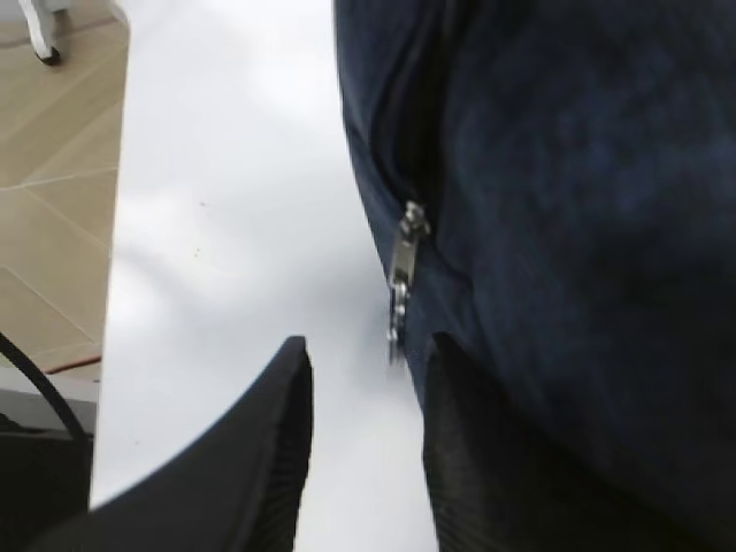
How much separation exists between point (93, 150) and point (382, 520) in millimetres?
1342

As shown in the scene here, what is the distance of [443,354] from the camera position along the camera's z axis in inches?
4.11

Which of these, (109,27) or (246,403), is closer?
(246,403)

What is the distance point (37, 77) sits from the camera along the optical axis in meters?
1.488

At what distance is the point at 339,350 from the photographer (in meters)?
0.204

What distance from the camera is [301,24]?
31.2cm

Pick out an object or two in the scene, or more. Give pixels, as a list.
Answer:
- bag (552, 206)

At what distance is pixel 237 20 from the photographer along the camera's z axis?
12.64 inches

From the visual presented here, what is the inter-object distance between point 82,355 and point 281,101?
0.918 meters

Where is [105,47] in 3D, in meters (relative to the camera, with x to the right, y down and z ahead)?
(-0.707, -0.553, 1.518)

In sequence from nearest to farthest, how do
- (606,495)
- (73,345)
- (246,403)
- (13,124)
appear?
(606,495) → (246,403) → (73,345) → (13,124)

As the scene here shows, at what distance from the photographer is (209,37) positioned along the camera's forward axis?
316mm

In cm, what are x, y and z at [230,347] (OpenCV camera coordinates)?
(-5.2, 3.4, 21.0)

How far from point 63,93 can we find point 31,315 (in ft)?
2.110

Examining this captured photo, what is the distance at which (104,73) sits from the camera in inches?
57.44

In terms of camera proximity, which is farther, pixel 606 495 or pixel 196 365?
pixel 196 365

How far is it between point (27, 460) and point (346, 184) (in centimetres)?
41.5

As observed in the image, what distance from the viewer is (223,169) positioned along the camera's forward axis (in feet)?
0.853
